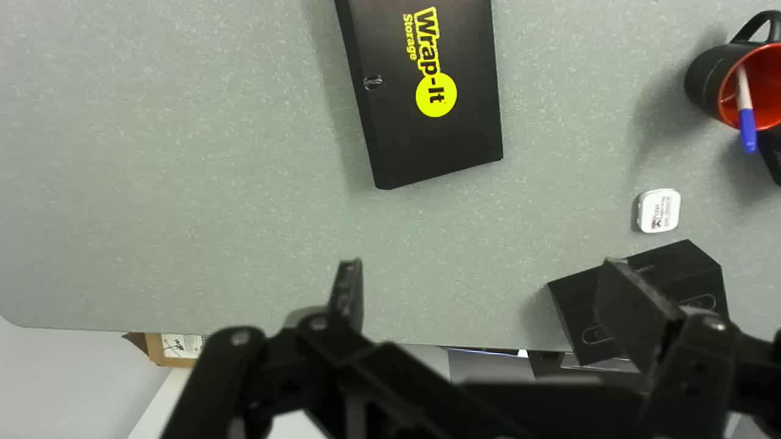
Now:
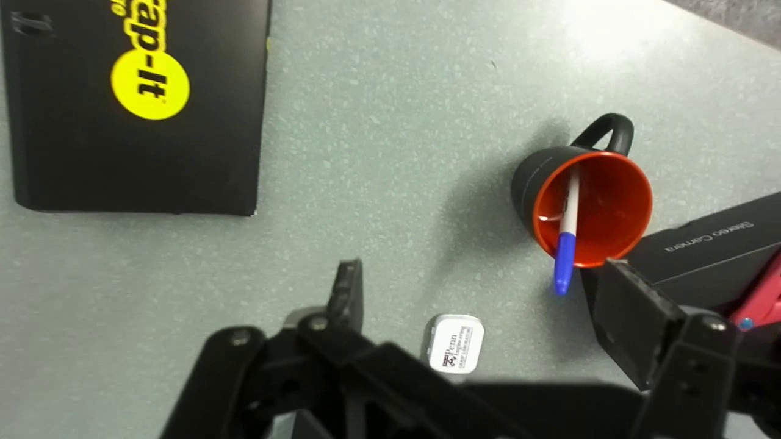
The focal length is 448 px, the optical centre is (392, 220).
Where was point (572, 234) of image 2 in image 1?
[750, 108]
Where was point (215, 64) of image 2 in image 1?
[468, 69]
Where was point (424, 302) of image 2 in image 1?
[629, 187]
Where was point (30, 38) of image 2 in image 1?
[372, 91]
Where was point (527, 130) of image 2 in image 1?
[691, 40]
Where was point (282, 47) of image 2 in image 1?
[500, 41]
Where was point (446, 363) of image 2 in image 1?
[654, 226]
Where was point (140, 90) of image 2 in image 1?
[431, 100]
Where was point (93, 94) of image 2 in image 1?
[407, 112]
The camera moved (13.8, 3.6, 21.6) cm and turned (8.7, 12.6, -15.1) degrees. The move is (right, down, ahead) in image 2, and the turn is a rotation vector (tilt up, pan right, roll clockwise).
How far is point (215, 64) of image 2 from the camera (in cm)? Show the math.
In image 1: (468, 69)
Lens distortion: small
With the camera's turn undone = (468, 69) rotated by (-8.7, -12.6, 15.1) degrees = (395, 154)
Shift in x = 395 - 215 = 180 px
Pixels from centre = 395 - 392 = 3 px
Depth = (focal length * move right - pixels from centre * move ahead) / shift = (448 * 13.8 - 3 * 21.6) / 180 = (6182.4 - 64.8) / 180 = 6117.6 / 180 = 34.0 cm
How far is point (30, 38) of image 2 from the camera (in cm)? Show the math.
In image 1: (372, 91)
Lens distortion: small
With the camera's turn undone = (372, 91) rotated by (-8.7, -12.6, 15.1) degrees = (300, 146)
Shift in x = 300 - 30 = 270 px
Pixels from centre = 300 - 392 = -92 px
Depth = (focal length * move right - pixels from centre * move ahead) / shift = (448 * 13.8 - (-92) * 21.6) / 270 = (6182.4 - (-1987.2)) / 270 = 8169.6 / 270 = 30.3 cm
